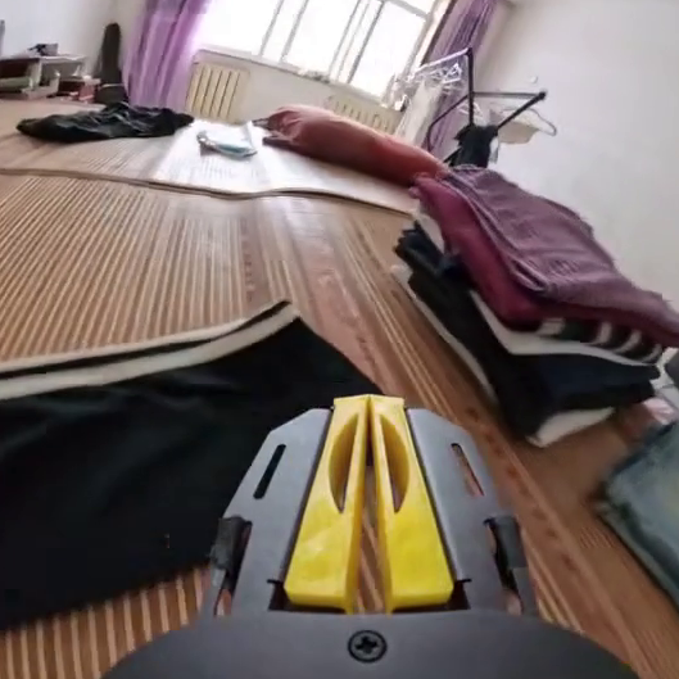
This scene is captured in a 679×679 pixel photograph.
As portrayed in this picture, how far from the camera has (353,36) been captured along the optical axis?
345.6 centimetres

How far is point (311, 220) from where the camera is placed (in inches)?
24.05

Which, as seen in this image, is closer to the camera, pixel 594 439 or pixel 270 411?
pixel 270 411

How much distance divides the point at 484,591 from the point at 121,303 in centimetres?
40.5

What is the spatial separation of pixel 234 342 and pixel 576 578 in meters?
0.38

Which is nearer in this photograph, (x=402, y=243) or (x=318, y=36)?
(x=402, y=243)

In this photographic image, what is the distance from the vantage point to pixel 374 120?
12.995ft

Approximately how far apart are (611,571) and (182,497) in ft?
1.23

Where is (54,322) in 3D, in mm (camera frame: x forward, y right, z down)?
(296, -282, -19)

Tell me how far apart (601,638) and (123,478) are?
0.39 metres

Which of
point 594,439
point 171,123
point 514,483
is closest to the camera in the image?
point 514,483

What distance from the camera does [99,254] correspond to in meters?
0.40

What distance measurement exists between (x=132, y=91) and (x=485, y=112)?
3.54 meters

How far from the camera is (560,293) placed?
28.7 cm

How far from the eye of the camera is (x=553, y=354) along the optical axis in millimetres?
345

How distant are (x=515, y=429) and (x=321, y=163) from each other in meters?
0.94

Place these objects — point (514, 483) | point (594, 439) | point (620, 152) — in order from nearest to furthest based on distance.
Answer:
point (514, 483) < point (594, 439) < point (620, 152)

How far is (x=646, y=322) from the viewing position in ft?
1.12

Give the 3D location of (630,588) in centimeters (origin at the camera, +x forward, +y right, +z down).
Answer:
(21.8, 27.0, 23.3)

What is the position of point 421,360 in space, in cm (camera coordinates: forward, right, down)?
(39.6, 9.2, 2.3)

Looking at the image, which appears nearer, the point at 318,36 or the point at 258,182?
the point at 258,182

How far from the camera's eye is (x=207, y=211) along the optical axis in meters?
0.58

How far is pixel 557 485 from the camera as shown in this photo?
30.4cm
